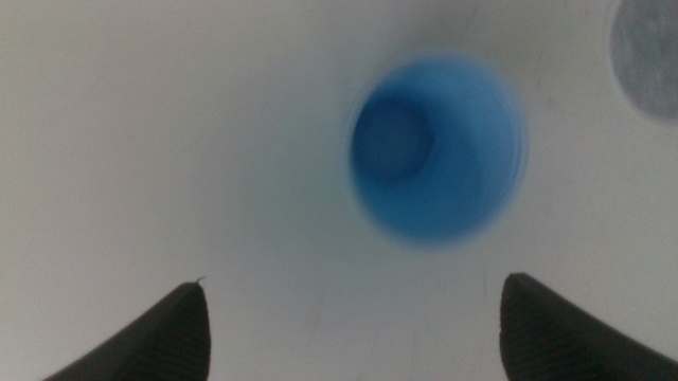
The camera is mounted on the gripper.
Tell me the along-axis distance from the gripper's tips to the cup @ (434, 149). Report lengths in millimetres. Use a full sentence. The gripper's remaining advance to be level with the cup @ (434, 149) is 130 mm.
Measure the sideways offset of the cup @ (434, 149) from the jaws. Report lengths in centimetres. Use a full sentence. The left-right offset of the cup @ (434, 149) with respect to the end effector is 4.4 cm right.
